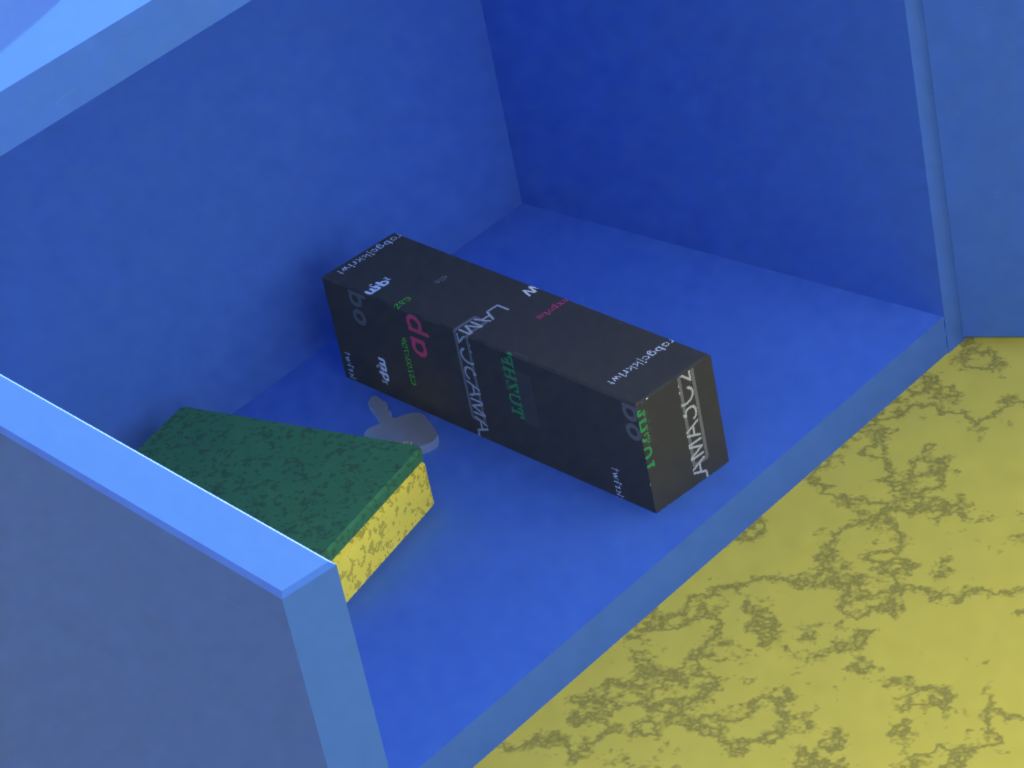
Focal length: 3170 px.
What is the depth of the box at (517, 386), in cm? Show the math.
Physical size ≈ 6.1 cm
Edge pixels: (493, 441), (557, 296)
Size in pixels = √((557 - 493)² + (441 - 296)²) = 158 px
Distance from the camera = focal length × physical size / size in pixels = 3170 × 6.1 / 158 = 122.4 cm
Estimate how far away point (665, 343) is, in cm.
115.6
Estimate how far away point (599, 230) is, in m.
1.333
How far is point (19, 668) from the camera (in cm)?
76.6
